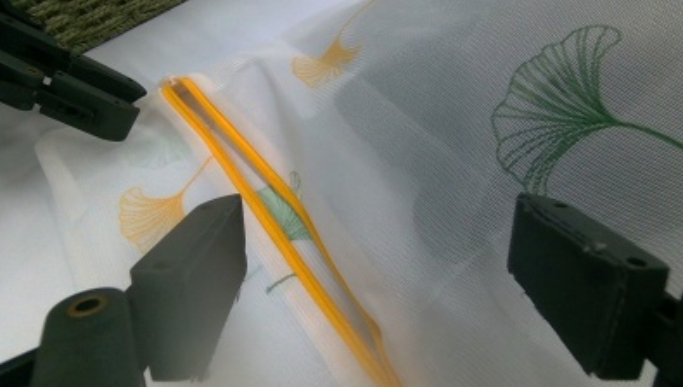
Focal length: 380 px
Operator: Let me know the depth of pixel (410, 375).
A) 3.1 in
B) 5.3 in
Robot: B
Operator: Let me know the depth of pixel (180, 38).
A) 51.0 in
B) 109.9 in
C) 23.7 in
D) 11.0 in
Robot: D
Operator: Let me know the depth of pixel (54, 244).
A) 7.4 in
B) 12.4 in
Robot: A
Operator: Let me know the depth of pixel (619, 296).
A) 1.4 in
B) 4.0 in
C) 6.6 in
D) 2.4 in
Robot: D
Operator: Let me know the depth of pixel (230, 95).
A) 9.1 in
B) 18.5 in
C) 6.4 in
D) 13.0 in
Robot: A
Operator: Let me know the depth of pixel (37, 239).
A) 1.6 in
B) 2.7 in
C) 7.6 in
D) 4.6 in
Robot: C
